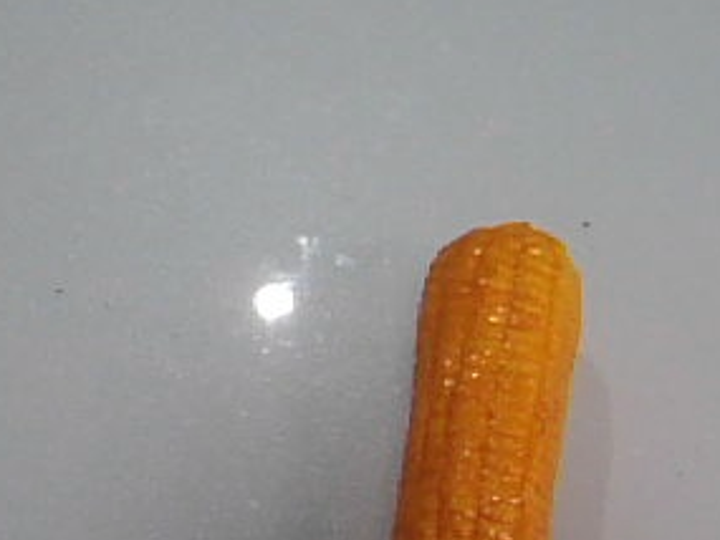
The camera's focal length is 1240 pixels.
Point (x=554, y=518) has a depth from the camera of 33.3cm.
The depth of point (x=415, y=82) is 42.1cm.
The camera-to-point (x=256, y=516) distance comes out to 34.4cm.
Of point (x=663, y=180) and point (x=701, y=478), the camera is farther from point (x=663, y=180).
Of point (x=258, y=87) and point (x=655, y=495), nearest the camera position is point (x=655, y=495).
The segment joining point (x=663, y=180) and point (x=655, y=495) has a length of 10.7cm.
